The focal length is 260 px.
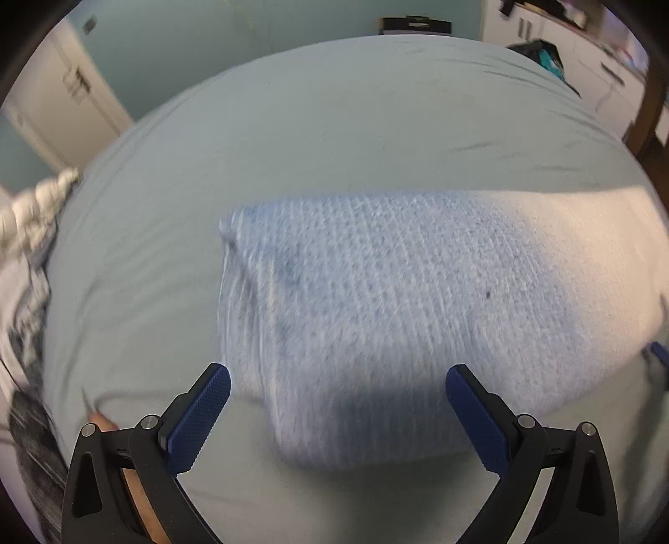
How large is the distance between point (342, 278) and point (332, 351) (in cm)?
5.5

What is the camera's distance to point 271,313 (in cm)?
18.9

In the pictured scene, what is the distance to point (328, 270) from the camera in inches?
7.76

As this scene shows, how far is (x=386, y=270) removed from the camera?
0.19m

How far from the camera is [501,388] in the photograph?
0.15m

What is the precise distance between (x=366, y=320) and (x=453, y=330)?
0.206 ft

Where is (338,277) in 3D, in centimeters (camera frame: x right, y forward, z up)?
(0.2, 19.4, 0.7)

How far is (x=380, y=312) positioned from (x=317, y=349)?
51 millimetres

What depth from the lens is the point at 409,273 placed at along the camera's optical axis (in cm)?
18.7

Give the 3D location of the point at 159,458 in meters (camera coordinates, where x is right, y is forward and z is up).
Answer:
(-0.055, 0.053, -0.054)

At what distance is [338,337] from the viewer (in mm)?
179

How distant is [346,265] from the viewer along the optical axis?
196mm

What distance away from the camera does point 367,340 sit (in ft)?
0.57

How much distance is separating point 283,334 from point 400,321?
0.09 meters

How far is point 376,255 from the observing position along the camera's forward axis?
0.20 metres

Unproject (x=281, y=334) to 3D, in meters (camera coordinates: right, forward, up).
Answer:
(-0.040, 0.186, -0.034)

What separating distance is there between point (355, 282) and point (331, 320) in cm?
3.3
